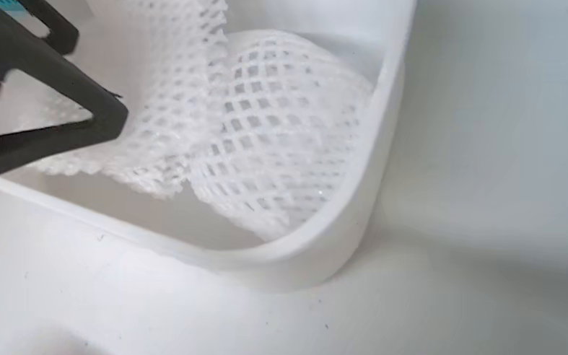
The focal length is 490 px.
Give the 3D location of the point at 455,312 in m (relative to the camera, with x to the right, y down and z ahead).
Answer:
(0.060, 0.045, 0.210)

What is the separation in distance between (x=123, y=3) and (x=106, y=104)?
94mm

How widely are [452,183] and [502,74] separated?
57 mm

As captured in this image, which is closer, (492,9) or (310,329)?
(310,329)

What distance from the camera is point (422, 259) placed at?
221 mm

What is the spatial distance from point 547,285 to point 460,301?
28mm

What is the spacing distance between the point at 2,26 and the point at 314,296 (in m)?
0.164

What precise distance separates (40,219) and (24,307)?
0.171 feet

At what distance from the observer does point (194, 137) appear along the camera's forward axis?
0.708ft

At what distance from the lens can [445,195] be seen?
23.1 cm

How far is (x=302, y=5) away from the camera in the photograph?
10.66 inches

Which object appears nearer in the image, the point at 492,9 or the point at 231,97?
the point at 231,97

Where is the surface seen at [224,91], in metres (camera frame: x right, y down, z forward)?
(-0.028, -0.037, 0.219)

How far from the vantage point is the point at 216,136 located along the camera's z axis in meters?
0.215

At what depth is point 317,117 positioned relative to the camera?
0.697ft

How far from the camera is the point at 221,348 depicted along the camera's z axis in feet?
0.734

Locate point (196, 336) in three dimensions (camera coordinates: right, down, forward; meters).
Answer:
(-0.042, 0.068, 0.229)

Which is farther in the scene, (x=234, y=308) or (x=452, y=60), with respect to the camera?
(x=452, y=60)

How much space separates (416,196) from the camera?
0.234 metres

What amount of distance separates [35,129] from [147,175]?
61 millimetres

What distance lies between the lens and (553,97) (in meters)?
0.239
